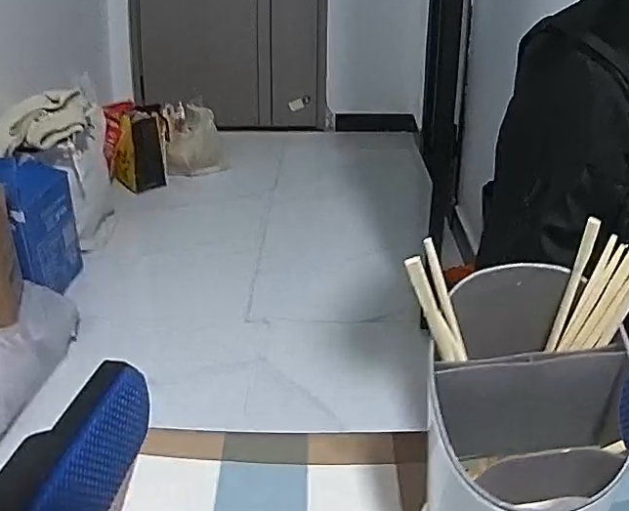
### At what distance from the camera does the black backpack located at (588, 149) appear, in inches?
Approximately 18.3 in.

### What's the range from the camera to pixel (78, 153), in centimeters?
Estimated at 143.9 cm.

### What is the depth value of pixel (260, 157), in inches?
The depth is 88.6 in.

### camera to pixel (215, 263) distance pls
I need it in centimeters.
Somewhere near 154.4 cm.

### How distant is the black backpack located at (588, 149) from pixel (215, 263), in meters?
~1.189 m

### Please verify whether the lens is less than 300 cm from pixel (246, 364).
Yes

